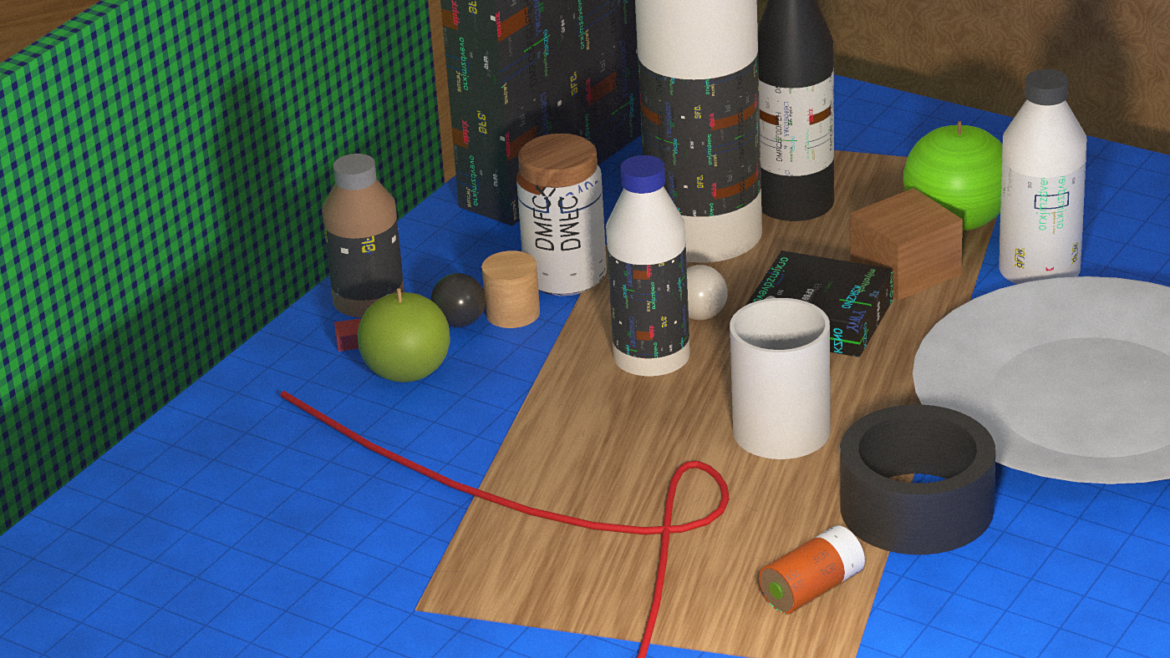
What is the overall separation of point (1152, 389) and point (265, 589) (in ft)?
2.039

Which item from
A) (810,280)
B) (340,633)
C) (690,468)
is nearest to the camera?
(340,633)

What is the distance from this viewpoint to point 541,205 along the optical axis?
2091 mm

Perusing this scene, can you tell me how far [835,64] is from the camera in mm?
2515

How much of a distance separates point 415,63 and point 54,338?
49.9cm

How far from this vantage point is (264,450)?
1993 mm

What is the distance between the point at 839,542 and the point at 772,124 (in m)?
0.453

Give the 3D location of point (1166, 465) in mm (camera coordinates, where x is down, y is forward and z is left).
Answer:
(90, 1900, -381)

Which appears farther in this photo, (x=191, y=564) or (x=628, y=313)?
(x=628, y=313)

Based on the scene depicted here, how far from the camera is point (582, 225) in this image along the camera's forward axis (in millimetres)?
2102

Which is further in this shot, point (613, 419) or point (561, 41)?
point (561, 41)

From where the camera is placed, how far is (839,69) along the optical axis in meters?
2.515

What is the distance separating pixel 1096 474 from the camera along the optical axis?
1.891 meters

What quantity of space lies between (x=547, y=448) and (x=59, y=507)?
33.1 centimetres

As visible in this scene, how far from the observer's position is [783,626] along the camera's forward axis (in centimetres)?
180.2

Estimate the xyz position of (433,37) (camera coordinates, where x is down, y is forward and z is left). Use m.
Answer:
(-0.457, 4.547, 0.238)

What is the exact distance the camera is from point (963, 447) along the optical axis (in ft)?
6.218

